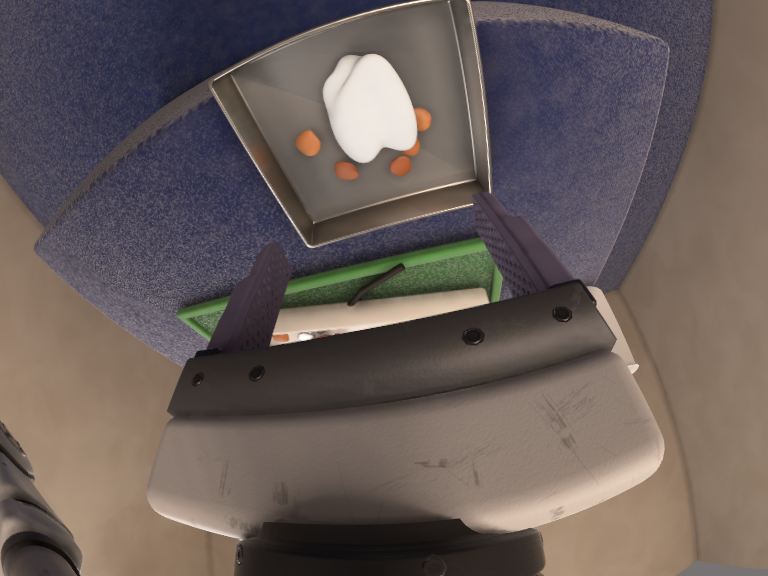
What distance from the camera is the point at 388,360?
0.199 ft

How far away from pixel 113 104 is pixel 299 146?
116.6cm

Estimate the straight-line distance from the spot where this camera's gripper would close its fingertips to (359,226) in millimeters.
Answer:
227

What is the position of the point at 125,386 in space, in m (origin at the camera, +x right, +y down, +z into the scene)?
(-1.795, 0.684, 1.470)

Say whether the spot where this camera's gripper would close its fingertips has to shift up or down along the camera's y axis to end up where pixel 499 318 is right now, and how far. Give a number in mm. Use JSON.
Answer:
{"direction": "down", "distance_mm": 34}

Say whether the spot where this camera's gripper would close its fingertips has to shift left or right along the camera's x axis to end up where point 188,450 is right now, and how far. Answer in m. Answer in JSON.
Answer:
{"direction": "left", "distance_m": 0.040}

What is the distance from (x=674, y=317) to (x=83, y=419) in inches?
153.42

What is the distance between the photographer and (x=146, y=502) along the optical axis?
1.242 m

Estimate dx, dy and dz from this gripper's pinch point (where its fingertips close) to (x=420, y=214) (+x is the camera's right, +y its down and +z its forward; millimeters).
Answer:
(48, -61, 204)

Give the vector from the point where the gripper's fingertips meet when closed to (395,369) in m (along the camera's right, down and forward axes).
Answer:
(0.006, 0.044, -0.092)

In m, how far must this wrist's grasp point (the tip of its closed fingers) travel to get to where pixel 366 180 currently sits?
0.232

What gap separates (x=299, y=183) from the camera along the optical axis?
0.348 meters

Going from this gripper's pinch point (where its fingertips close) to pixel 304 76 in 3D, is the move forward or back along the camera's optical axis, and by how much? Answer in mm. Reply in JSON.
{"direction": "forward", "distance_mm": 93}

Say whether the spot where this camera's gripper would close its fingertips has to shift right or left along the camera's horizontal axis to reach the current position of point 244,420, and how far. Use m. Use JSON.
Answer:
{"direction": "left", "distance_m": 0.026}

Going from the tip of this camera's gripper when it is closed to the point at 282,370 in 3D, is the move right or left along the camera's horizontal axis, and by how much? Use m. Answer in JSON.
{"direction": "left", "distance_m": 0.019}

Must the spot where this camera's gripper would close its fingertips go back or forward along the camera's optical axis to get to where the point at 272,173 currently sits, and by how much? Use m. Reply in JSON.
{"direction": "forward", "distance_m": 0.151}

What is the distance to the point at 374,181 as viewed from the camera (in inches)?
14.13

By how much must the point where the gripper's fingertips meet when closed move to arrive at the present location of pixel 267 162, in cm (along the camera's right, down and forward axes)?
(-12.3, -10.9, 14.3)

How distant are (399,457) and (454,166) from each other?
0.364 metres

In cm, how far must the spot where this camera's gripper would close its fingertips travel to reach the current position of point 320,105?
21.4
